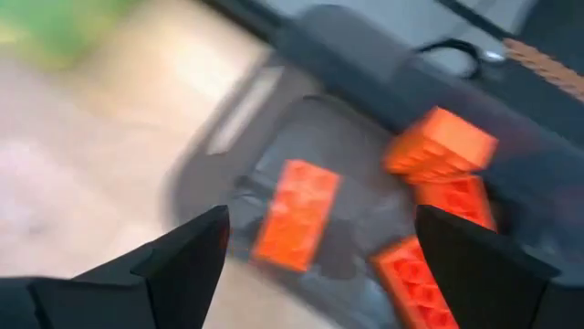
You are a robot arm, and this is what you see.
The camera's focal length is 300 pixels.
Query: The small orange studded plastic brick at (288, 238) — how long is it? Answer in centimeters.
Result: Maybe 5.0 cm.
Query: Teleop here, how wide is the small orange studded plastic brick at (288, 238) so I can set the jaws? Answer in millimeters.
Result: Close to 28 mm.
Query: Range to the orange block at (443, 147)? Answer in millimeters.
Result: It's roughly 153 mm from the lens.
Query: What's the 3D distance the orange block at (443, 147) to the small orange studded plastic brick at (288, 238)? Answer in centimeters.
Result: Roughly 9.2 cm.
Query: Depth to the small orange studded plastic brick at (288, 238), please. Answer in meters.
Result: The camera is 0.137 m from the small orange studded plastic brick at (288, 238).
